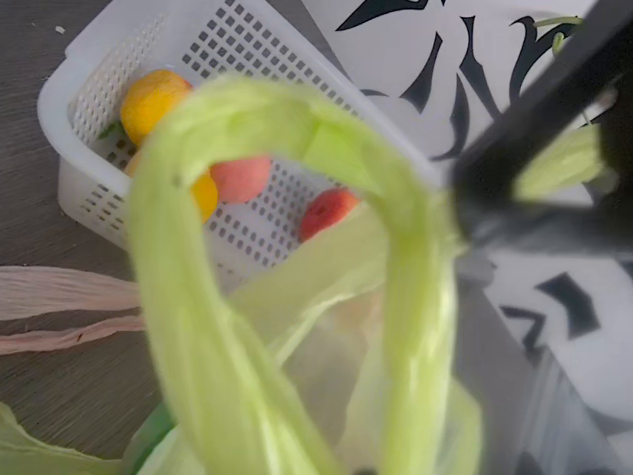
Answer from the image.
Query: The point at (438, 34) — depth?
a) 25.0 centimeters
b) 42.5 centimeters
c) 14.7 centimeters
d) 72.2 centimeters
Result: d) 72.2 centimeters
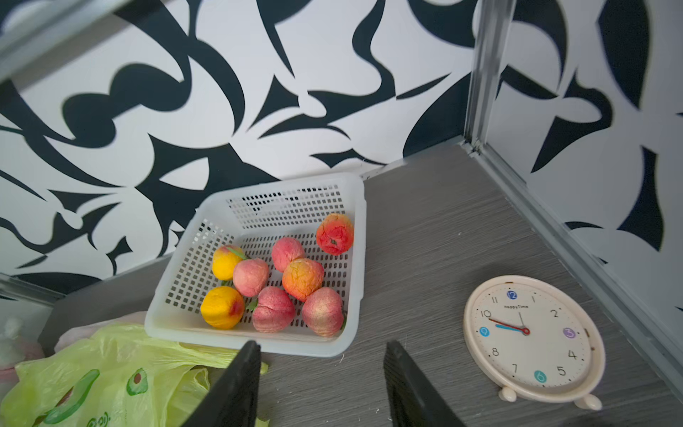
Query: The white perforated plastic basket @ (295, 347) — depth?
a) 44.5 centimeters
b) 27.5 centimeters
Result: b) 27.5 centimeters
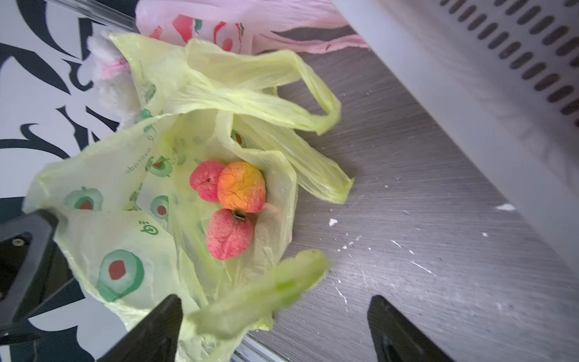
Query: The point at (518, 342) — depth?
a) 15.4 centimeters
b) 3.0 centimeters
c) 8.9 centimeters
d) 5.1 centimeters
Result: a) 15.4 centimeters
